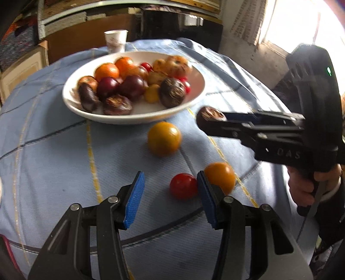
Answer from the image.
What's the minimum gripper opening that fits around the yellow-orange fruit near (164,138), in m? 0.036
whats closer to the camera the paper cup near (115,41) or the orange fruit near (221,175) orange fruit
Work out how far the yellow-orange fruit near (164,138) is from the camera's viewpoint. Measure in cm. 13.4
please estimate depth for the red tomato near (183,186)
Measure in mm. 113
